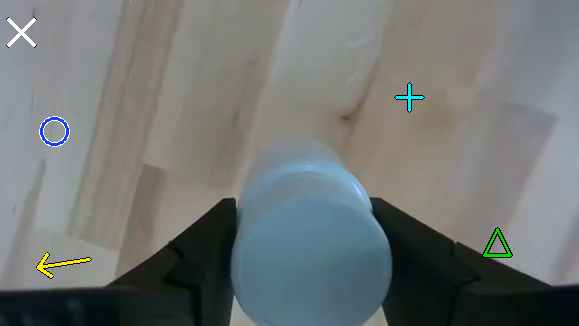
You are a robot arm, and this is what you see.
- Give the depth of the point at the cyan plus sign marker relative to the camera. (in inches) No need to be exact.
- 6 inches.
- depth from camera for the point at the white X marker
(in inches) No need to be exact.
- 6 inches.
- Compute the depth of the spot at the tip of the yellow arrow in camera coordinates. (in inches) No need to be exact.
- 7 inches.
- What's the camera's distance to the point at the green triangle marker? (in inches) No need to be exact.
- 7 inches.
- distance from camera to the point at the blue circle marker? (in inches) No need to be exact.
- 6 inches.
